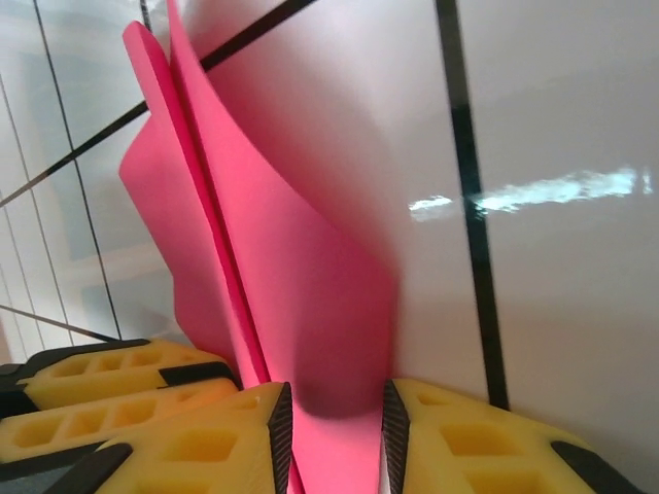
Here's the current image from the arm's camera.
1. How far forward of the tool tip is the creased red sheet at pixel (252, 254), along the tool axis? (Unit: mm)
About 29mm along the axis.
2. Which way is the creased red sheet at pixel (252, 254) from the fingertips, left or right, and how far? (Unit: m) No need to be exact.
Best guess: 0.02m to the left.
